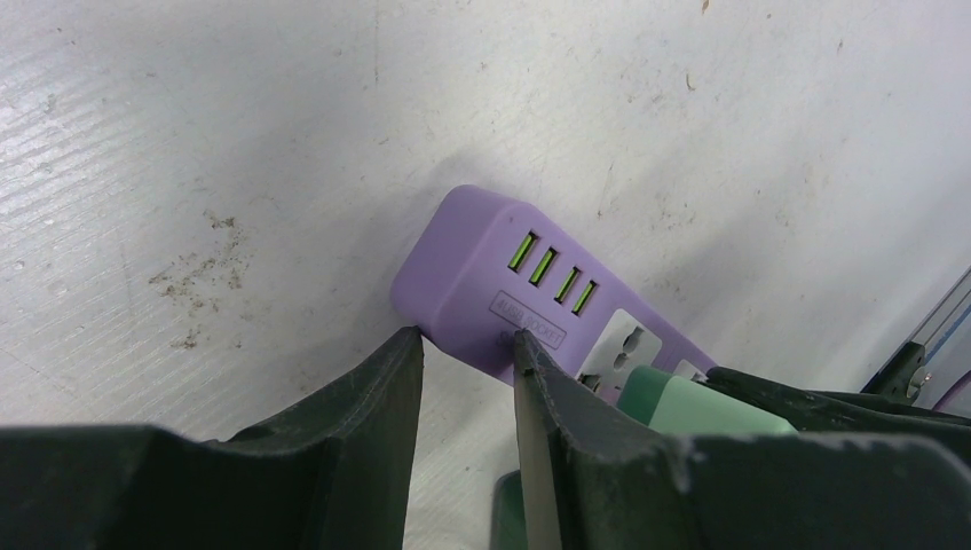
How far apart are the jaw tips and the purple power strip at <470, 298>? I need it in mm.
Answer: The gap is 17 millimetres.
